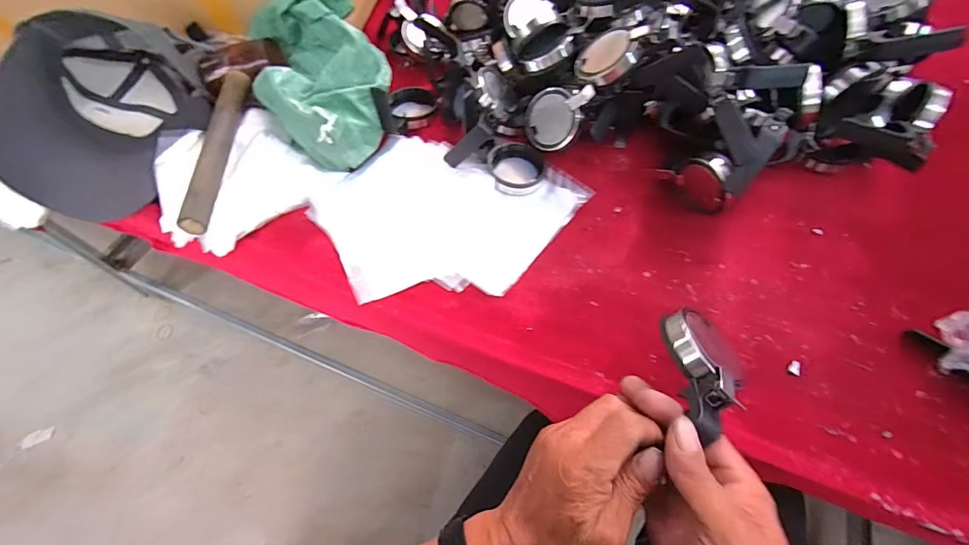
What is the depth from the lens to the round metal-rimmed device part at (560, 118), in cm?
48.9
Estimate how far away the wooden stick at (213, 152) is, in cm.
47.9
